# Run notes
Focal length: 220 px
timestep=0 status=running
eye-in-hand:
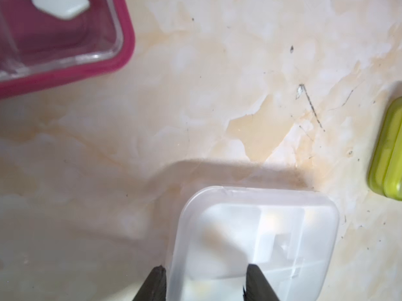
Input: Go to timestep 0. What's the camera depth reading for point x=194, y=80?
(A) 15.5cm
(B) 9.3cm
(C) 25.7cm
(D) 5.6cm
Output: (B)
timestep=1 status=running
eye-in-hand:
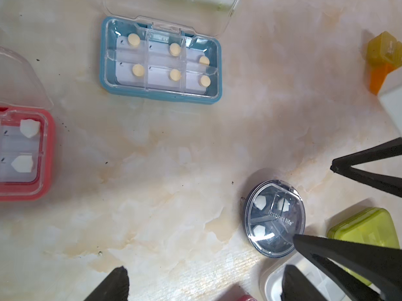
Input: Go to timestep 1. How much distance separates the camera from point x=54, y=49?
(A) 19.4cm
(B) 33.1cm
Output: (A)
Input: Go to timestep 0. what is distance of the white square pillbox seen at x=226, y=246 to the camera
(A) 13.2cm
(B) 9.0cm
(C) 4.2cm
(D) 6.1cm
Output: (B)
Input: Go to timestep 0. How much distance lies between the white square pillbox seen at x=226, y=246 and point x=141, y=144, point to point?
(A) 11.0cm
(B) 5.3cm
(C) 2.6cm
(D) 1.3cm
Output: (B)
